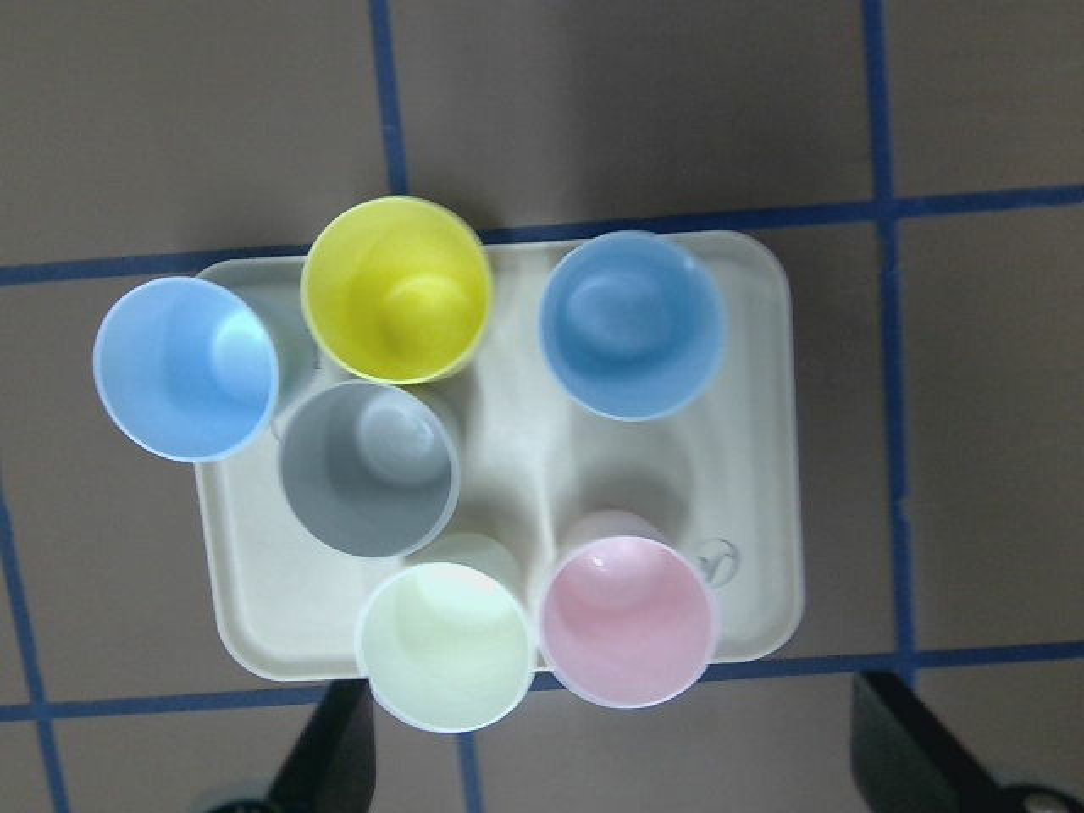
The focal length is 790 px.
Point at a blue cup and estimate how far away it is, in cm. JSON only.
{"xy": [630, 317], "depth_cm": 37.8}
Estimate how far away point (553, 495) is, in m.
0.407
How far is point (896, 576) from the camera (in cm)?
41.4
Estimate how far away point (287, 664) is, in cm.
42.5
